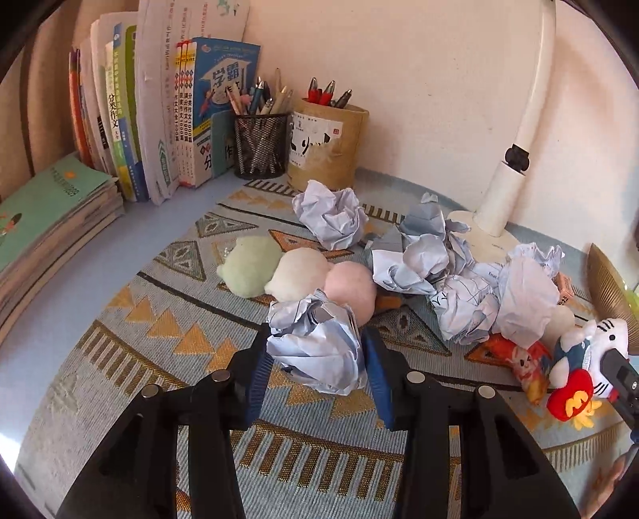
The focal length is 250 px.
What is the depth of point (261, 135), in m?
0.307
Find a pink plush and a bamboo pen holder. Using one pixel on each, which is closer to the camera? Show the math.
Pink plush: at (349, 283), depth ~ 16.4 cm
Bamboo pen holder: at (327, 134), depth ~ 25.4 cm
Depths: 16.4 < 25.4
Answer: pink plush
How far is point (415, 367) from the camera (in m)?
0.151
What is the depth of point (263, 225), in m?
0.253
